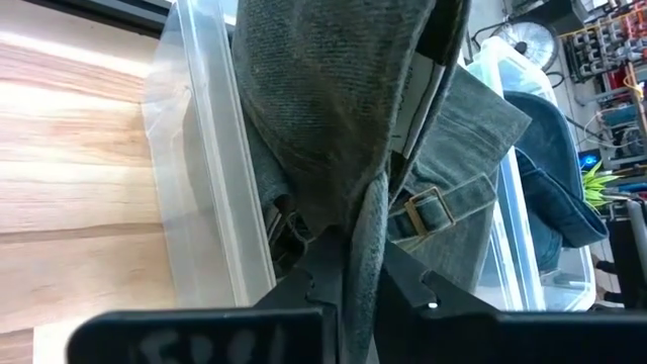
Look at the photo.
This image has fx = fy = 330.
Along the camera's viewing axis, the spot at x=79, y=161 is 21.6 centimeters out.
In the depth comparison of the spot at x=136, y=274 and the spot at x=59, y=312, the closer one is the spot at x=59, y=312.
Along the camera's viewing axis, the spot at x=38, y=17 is 21.7 centimeters out.
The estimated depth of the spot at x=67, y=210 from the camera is 20.6 centimeters.
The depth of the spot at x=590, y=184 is 42.9 centimeters.
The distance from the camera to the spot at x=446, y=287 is 6.7 centimeters.
